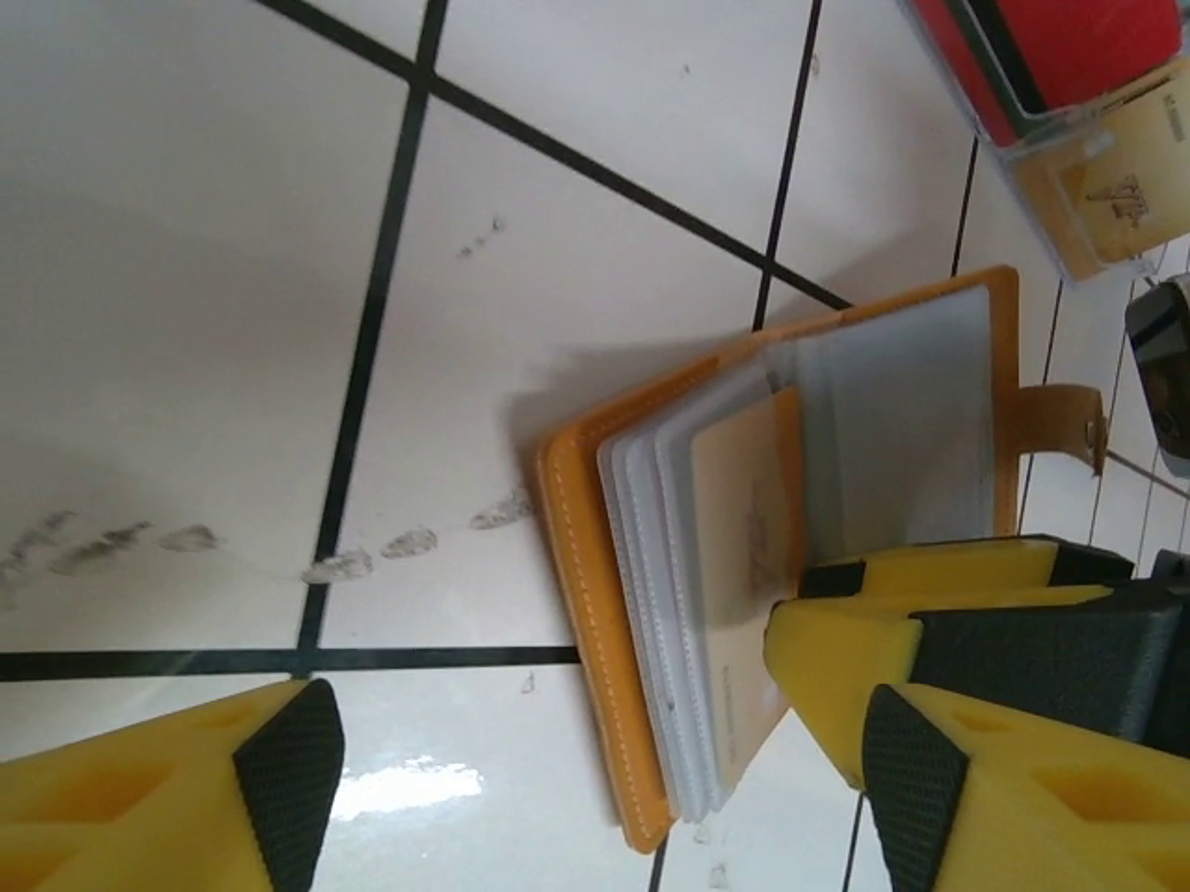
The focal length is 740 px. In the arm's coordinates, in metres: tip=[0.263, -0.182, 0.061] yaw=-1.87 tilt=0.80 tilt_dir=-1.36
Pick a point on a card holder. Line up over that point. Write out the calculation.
Card holder: pixel (568, 459)
Going straight down, the gripper lands at: (408, 617)
Offset right in the picture ≈ 0.028 m
Offset up in the picture ≈ 0.028 m
Picture right, in the arm's axes = (cos(yaw), sin(yaw)) = (cos(-1.87), sin(-1.87)) = (-0.295, -0.956)
Picture up, in the arm's axes = (-sin(yaw), cos(yaw)) = (0.956, -0.295)
Move = offset right × picture right + offset up × picture up = 0.028 × (-0.295, -0.956) + 0.028 × (0.956, -0.295) = (0.019, -0.035) m
Goal = tip + move = (0.263, -0.182) + (0.019, -0.035) = (0.282, -0.217) m
Length of the move = √(0.019² + (-0.035)²) = 0.040 m
Lined up already (within 0.02 m)? 0.040 ≥ 0.02, so no
